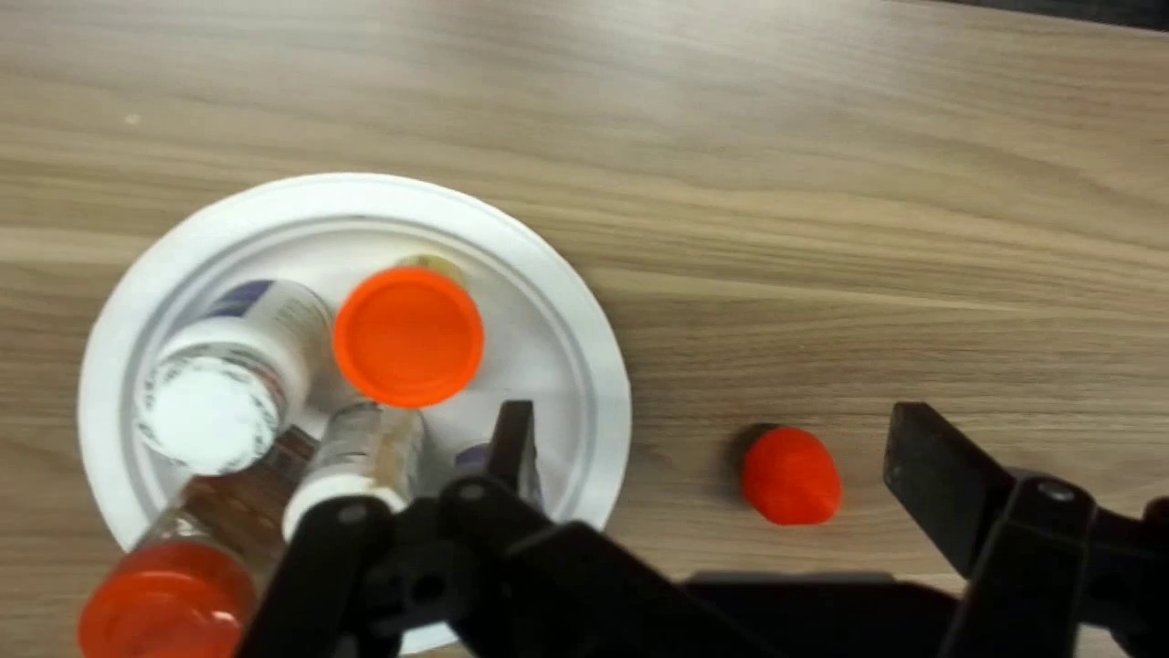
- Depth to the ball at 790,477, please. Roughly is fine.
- roughly 12 in
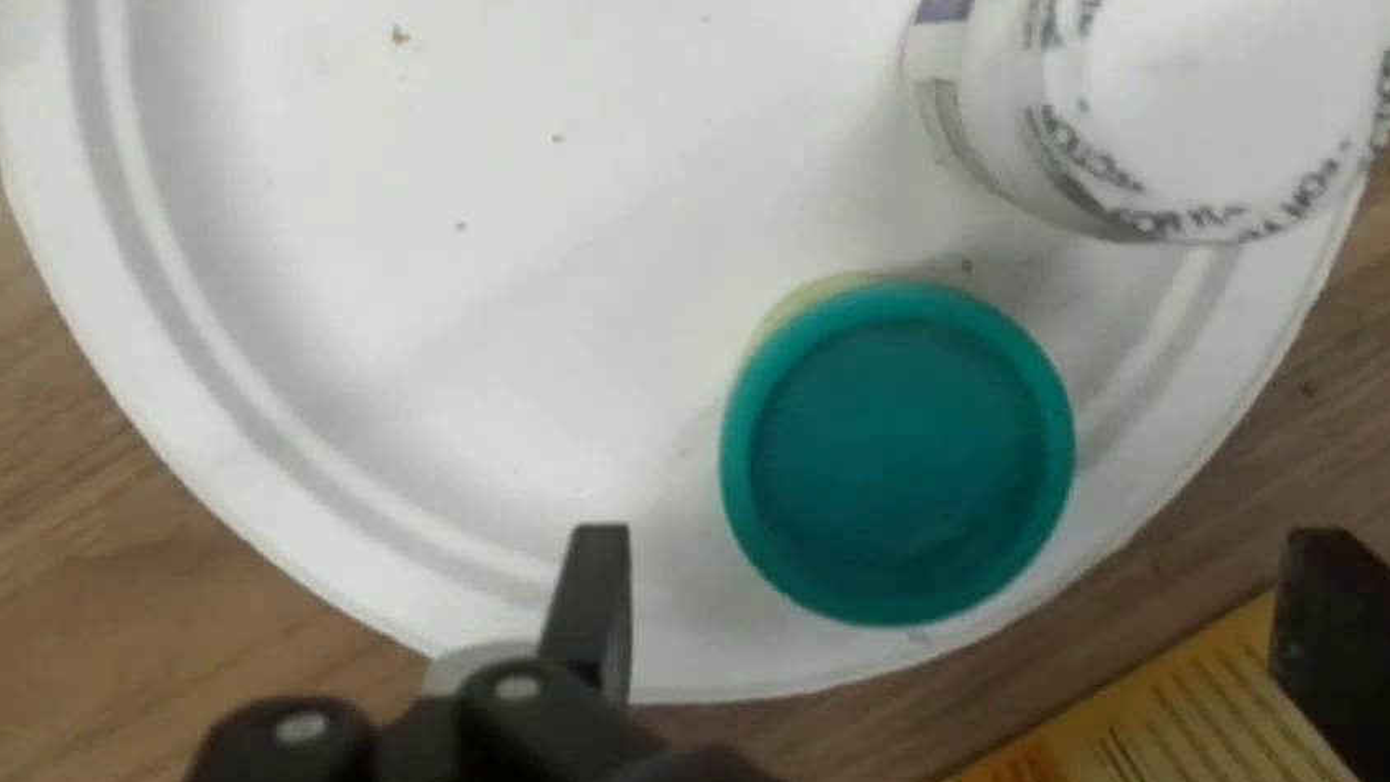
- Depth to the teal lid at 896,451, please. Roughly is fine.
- roughly 7 in
